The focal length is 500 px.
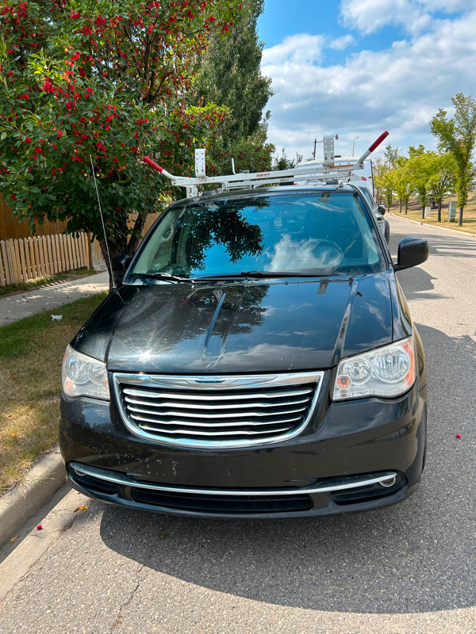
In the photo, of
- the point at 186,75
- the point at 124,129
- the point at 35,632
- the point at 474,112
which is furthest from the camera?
the point at 474,112

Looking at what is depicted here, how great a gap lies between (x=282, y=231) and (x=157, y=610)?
2.52 metres

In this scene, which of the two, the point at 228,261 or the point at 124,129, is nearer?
the point at 228,261

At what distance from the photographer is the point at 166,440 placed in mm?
2318

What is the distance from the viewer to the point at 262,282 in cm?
321

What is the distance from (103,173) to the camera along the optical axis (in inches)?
224

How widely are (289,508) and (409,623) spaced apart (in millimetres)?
660

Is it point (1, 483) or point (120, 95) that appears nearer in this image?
point (1, 483)

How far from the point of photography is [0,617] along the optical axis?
2.26m

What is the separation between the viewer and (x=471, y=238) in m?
23.6

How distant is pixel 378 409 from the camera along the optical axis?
227 centimetres

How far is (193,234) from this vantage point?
3.88 metres

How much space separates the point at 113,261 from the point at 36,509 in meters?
1.93

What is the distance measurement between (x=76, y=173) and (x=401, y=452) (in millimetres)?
4260

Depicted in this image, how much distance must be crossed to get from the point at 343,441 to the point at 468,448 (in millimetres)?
1781

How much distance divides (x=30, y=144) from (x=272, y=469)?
13.6ft

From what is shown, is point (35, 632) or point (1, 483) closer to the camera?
point (35, 632)

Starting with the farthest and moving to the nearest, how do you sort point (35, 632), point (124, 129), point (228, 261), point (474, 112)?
point (474, 112)
point (124, 129)
point (228, 261)
point (35, 632)

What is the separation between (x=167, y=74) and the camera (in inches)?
303

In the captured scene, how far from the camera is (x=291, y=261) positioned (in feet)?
11.3

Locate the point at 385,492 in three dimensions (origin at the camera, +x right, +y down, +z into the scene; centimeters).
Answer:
(69, 82, 234)

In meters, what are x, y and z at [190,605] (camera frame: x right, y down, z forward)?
(-0.22, 1.30, 2.26)

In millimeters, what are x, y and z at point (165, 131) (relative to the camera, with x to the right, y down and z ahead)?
(-861, -2206, 5945)
